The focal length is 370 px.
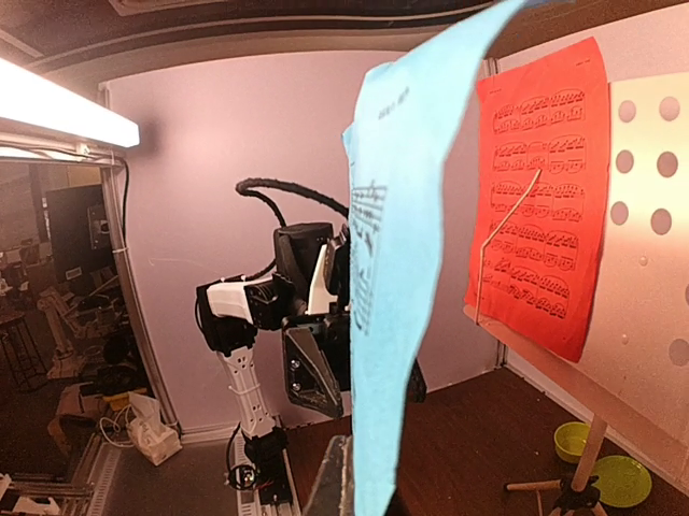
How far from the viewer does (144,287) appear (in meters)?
0.75

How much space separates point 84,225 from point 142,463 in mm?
617

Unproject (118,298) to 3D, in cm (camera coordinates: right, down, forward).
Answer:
(-63.2, 11.7, 85.9)

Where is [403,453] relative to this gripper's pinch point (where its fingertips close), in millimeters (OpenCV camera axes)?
(122, 405, 667)

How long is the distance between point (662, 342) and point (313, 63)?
2.655 feet

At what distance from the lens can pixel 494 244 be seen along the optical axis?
417mm

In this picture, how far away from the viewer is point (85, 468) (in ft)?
2.18

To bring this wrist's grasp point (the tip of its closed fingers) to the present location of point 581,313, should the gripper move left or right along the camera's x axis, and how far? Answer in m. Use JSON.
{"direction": "right", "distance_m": 0.203}

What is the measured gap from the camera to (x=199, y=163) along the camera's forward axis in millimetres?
726

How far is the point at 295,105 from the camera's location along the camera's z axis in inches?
29.88

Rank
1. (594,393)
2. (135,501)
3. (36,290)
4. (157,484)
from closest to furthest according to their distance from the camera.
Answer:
(594,393) → (135,501) → (157,484) → (36,290)

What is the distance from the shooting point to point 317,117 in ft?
2.56

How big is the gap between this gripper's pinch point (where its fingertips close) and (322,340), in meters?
0.19

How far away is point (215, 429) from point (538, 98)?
1.00m

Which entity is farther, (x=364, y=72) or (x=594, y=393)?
(x=364, y=72)

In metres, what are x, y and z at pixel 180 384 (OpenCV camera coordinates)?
(-0.433, 0.328, 0.824)

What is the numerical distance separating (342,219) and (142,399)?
68.1cm

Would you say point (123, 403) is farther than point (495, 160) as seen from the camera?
Yes

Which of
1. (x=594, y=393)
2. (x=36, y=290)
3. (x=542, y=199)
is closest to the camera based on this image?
(x=594, y=393)

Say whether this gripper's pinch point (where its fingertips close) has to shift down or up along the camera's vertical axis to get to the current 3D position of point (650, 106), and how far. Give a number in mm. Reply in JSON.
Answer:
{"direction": "up", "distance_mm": 169}

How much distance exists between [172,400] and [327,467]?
94.0cm

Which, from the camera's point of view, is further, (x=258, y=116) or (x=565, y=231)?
(x=258, y=116)

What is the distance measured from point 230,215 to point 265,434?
1.547 ft

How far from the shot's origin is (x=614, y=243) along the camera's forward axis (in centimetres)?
24.4

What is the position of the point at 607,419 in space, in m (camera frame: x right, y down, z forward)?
(0.193, 0.123, 0.208)

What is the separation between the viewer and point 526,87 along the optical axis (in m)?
0.34

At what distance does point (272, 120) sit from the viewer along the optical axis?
0.75 metres
